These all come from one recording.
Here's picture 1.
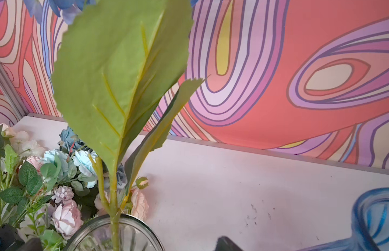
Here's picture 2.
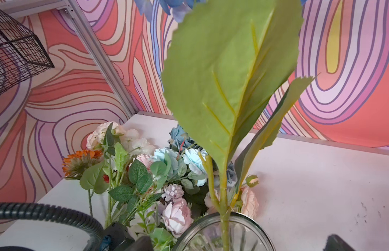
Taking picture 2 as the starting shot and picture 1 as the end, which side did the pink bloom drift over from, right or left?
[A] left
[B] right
[B] right
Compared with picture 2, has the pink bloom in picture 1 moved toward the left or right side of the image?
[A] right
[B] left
[B] left
